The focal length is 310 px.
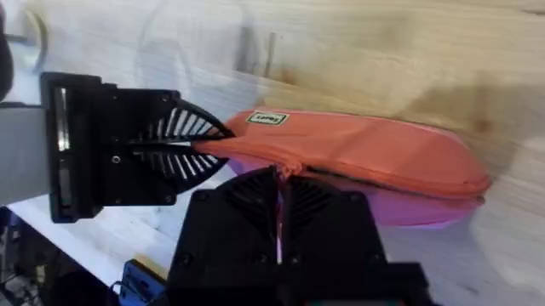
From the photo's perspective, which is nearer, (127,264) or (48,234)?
(127,264)

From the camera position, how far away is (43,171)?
200 millimetres

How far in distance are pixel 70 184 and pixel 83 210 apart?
0.020 m

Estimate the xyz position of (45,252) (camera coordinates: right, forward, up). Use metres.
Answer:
(-1.681, 2.268, -0.764)

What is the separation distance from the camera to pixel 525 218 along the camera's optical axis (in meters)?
0.233

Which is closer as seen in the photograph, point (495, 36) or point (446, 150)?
point (446, 150)

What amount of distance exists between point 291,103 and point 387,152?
13.0 cm

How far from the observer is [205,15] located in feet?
1.167

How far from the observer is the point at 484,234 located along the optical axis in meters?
0.246

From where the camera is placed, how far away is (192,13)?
36.5 cm

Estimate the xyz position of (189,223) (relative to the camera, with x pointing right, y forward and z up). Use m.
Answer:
(-0.037, 0.135, -0.033)

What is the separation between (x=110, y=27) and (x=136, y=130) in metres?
0.290

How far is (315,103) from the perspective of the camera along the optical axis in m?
0.303

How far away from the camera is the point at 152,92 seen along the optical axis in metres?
0.222

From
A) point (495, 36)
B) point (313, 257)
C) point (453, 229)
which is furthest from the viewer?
point (453, 229)

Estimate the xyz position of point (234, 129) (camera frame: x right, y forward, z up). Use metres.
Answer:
(-0.035, 0.266, 0.016)

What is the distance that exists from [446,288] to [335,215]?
0.192 meters

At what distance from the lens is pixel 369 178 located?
198mm

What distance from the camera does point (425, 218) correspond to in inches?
8.09

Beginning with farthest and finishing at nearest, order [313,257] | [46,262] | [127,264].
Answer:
[46,262] → [127,264] → [313,257]

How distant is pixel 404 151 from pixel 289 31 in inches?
6.75

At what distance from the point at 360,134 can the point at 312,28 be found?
0.438 ft

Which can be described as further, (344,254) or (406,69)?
(406,69)
